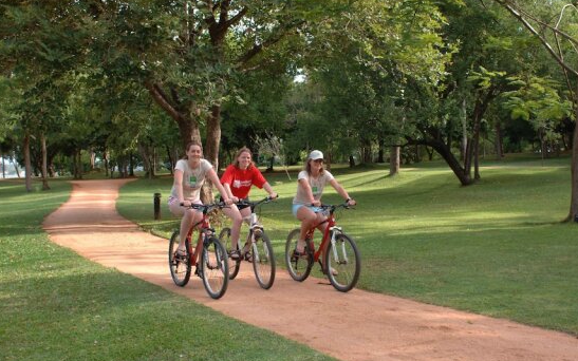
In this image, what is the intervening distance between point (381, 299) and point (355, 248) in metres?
0.70

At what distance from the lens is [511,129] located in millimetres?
65299

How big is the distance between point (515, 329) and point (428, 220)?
1289cm

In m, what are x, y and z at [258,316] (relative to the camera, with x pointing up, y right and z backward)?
(-1.45, -0.33, -7.06)

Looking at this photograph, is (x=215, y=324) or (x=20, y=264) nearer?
(x=215, y=324)

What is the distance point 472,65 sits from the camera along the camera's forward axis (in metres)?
26.7

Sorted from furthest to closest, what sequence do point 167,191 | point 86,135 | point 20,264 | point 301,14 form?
point 86,135, point 167,191, point 301,14, point 20,264

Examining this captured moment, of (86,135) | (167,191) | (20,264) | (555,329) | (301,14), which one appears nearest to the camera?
(555,329)

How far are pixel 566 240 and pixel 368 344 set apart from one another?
880cm

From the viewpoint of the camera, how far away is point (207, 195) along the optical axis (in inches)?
746

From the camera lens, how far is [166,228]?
18254 mm

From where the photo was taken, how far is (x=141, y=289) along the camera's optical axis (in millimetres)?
8719

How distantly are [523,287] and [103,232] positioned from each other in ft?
39.4

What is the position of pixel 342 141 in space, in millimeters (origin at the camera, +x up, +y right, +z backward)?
(1962, 2740, -33569)

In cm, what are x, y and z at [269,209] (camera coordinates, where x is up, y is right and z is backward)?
(-117, -76, -2645)

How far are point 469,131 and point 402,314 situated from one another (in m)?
26.3

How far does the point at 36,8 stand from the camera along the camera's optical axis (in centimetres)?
1504

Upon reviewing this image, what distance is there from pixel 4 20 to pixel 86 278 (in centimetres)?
894

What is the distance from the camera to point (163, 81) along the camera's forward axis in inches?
628

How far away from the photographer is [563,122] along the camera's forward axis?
5311 centimetres

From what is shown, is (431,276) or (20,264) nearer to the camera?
(431,276)

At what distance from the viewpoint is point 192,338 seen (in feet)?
19.7
